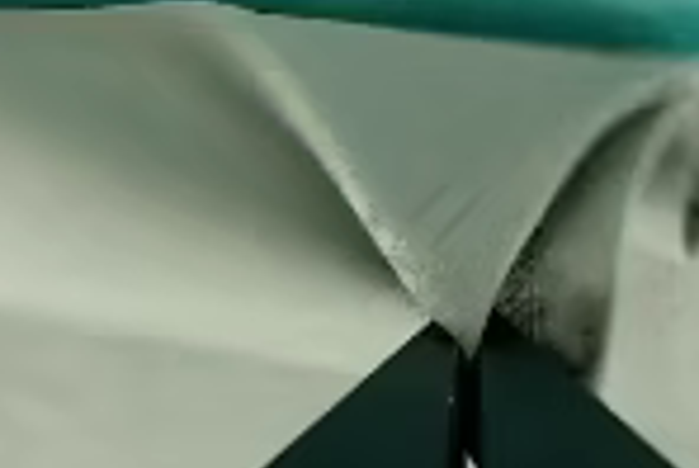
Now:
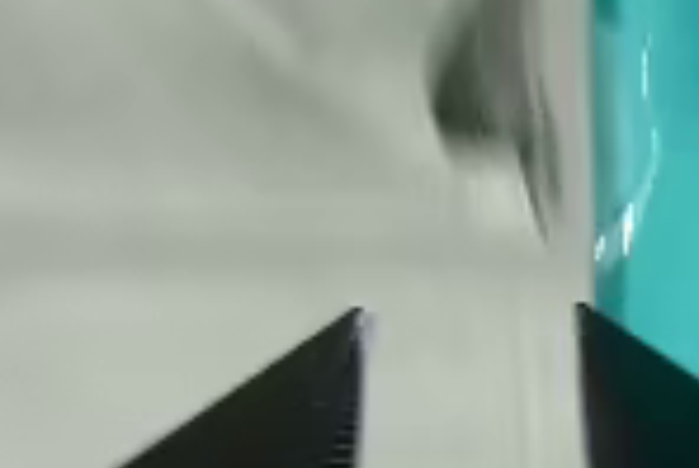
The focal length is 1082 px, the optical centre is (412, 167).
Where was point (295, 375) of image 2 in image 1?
on the gripper
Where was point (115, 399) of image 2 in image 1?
out of view
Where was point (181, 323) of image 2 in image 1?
out of view
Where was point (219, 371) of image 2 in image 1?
out of view
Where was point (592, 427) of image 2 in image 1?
on the gripper
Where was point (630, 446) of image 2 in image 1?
on the gripper
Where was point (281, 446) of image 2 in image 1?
on the gripper
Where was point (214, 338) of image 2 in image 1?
out of view
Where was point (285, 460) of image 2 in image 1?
on the gripper
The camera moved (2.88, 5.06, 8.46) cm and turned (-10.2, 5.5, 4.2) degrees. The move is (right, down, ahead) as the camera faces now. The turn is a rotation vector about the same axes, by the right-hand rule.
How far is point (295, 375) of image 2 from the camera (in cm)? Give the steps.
Match in image 1: it moves with the camera, so can't triangulate
Depth by eye ≈ 13.9 cm
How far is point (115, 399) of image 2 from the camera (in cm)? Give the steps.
Match in image 1: out of view, so can't triangulate
Depth by eye ≈ 30.0 cm
